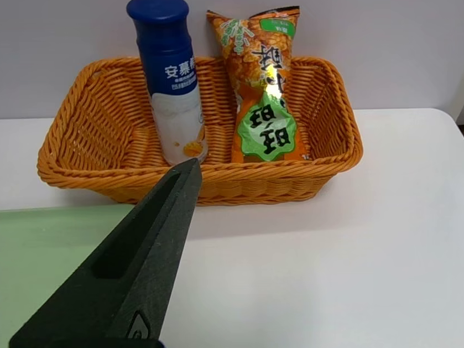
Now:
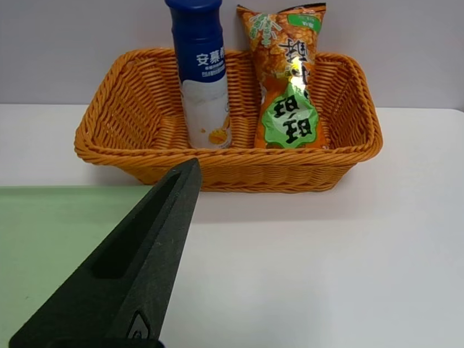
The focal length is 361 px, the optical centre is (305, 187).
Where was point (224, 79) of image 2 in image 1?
[196, 91]
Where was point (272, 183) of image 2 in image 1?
[251, 195]
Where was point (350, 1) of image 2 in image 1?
[324, 3]
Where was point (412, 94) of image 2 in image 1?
[391, 95]
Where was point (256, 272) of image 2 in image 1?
[238, 290]
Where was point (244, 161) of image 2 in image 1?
[221, 177]
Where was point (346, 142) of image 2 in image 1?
[326, 149]
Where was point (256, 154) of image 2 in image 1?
[233, 169]
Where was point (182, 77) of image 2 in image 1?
[151, 91]
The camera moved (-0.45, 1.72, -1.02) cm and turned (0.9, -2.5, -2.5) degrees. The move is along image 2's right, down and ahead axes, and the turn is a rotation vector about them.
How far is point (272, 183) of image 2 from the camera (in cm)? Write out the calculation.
Same point in image 1: (251, 195)
Lens distortion: small
With the camera's turn undone = (251, 195) rotated by (-0.9, 2.5, 2.5) degrees = (267, 199)
Shift in y = 199 − 183 = 16 px
Pixels from centre = 199 − 187 = 12 px
Depth = (focal length × move down − pixels from centre × move ahead) ÷ shift = (361 × 1.72 − 12 × (-1.02)) ÷ 16 = (620.92 − (-12.24)) ÷ 16 = 633.16 ÷ 16 = 39.6 cm
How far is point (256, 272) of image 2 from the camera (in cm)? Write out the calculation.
Same point in image 1: (238, 290)
Lens distortion: small
With the camera's turn undone = (238, 290) rotated by (-0.9, 2.5, 2.5) degrees = (249, 293)
Shift in y = 293 − 272 = 21 px
Pixels from centre = 293 − 187 = 106 px
Depth = (focal length × move down − pixels from centre × move ahead) ÷ shift = (361 × 1.72 − 106 × (-1.02)) ÷ 21 = (620.92 − (-108.12)) ÷ 21 = 729.04 ÷ 21 = 34.7 cm
